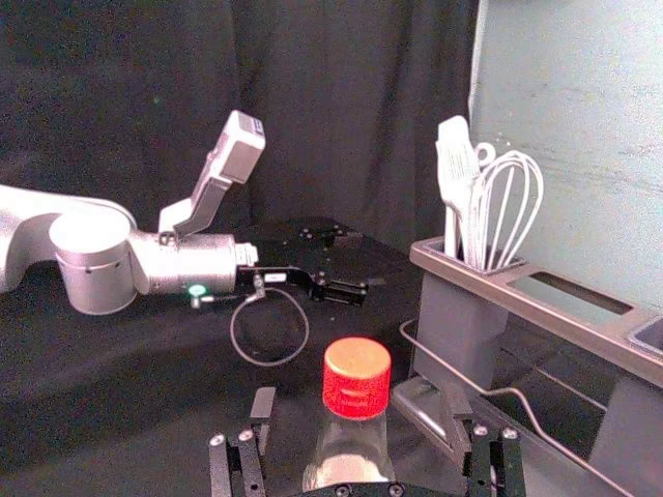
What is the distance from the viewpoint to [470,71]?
87.5cm

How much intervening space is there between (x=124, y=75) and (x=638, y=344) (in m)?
0.767

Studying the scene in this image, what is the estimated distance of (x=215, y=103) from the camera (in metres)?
0.741

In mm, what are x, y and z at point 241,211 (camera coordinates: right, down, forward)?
(-182, -78, 840)

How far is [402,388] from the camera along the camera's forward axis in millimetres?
386

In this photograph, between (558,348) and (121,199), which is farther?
(121,199)

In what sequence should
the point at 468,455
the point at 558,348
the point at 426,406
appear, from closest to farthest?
the point at 468,455 < the point at 426,406 < the point at 558,348

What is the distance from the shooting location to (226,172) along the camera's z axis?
1.048ft

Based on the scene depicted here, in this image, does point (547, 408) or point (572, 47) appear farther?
point (572, 47)

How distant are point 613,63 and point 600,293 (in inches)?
24.21

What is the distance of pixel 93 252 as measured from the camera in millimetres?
334

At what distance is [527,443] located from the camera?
0.329 meters

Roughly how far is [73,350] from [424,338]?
1.287 ft

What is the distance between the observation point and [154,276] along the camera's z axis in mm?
369

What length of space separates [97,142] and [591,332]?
2.499 feet

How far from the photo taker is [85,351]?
461mm

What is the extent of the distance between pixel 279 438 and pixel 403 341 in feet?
0.661

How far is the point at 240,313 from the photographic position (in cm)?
53.6

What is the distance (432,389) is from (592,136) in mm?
610

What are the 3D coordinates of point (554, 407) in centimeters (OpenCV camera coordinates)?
(21.9, 15.5, 39.5)

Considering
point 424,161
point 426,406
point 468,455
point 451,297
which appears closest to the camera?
point 468,455

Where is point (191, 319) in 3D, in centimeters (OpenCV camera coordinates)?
(-17.7, 8.9, 51.6)

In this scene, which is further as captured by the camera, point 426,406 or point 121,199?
point 121,199
